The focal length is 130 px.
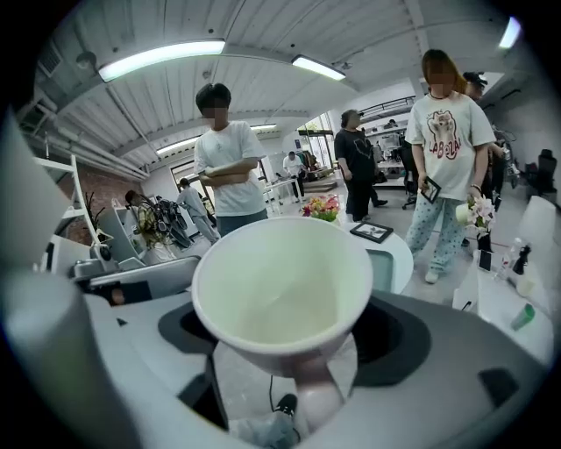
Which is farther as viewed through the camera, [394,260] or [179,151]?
[179,151]

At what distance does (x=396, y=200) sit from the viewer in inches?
82.77

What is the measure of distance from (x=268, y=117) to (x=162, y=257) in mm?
4115

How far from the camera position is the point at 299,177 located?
3637 mm

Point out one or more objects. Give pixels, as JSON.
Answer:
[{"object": "cup", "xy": [280, 289]}]

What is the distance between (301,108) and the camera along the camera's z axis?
3390 millimetres

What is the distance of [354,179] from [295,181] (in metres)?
2.276

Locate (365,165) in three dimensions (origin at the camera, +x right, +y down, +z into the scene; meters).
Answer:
(1.005, -0.710, 1.394)

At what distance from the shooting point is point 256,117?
9.909 feet

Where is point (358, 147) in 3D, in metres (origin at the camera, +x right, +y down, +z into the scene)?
(0.879, -0.895, 1.325)

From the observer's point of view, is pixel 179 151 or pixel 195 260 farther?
pixel 179 151

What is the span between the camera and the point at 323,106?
11.166 ft

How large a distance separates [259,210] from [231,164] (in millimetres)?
335

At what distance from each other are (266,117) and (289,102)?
777 mm

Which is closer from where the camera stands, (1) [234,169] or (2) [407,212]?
(1) [234,169]

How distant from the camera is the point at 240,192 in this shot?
787 mm

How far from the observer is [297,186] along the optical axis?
3.691 m

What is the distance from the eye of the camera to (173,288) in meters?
0.083
